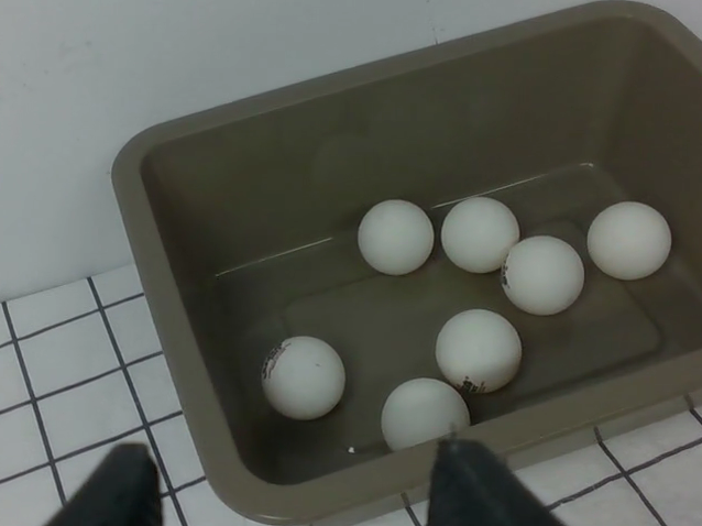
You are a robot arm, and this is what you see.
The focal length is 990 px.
What would you say the width of the white table tennis ball at (544, 271) is? Give it in cm.
Answer:
3.9 cm
What's the depth to the white table tennis ball at (544, 271)? Give it in cm.
Answer:
48.8 cm
